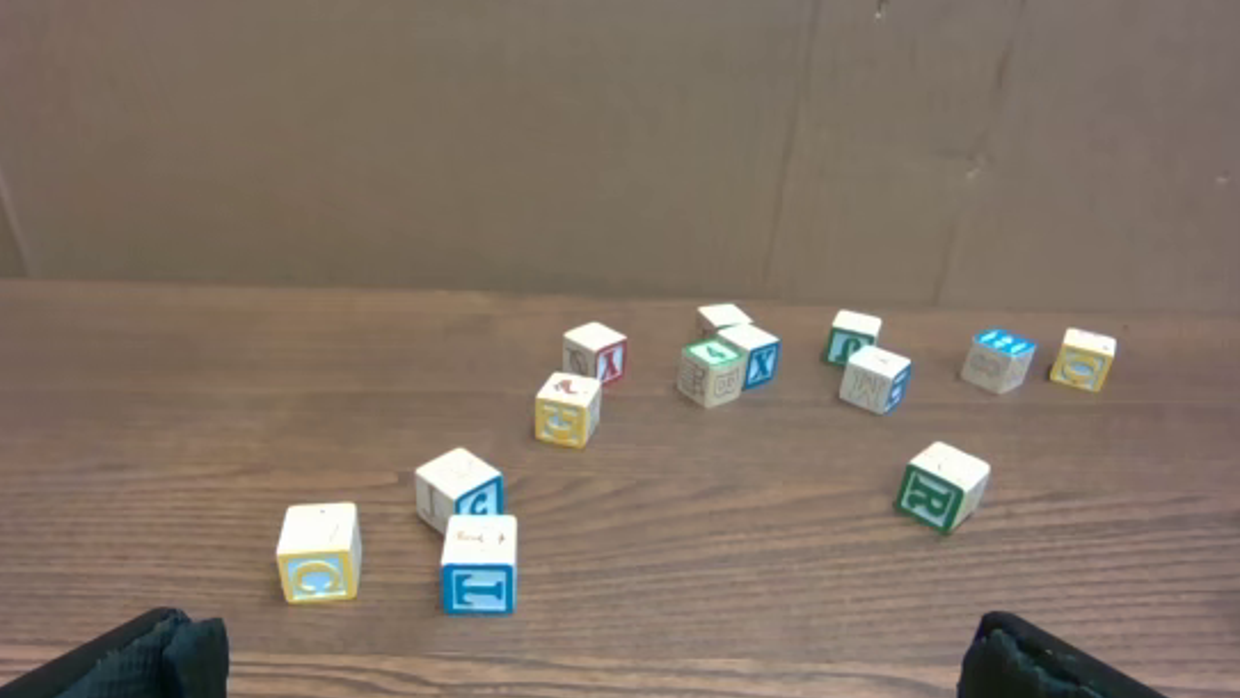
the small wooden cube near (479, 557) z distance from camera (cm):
30.6
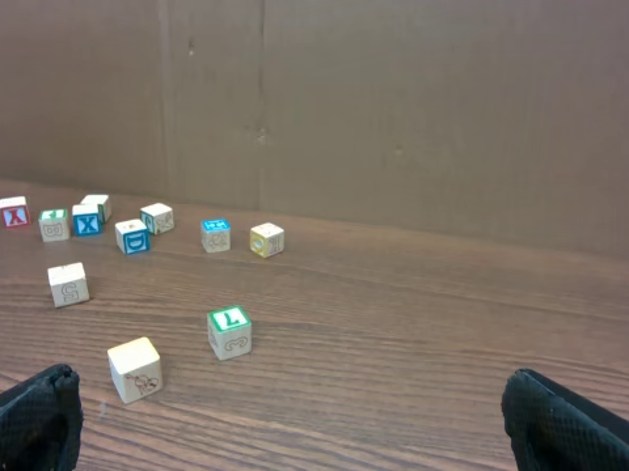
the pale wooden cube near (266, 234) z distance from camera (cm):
50.8
